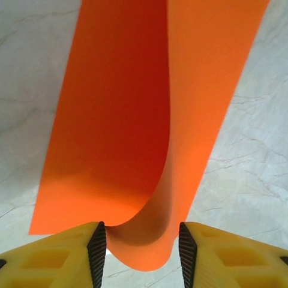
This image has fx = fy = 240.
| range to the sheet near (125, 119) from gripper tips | 5.5 centimetres |
